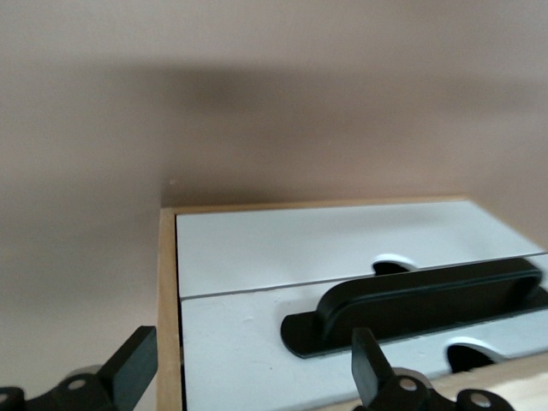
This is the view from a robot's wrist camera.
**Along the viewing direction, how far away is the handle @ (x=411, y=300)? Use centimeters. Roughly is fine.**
21 centimeters

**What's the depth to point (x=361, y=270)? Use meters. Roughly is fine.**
0.26 meters

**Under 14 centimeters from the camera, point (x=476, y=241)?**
no

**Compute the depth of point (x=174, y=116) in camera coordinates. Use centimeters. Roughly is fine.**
25 centimeters

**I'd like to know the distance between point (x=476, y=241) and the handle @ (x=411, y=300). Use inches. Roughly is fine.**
5 inches

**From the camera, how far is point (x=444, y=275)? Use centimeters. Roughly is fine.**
22 centimeters

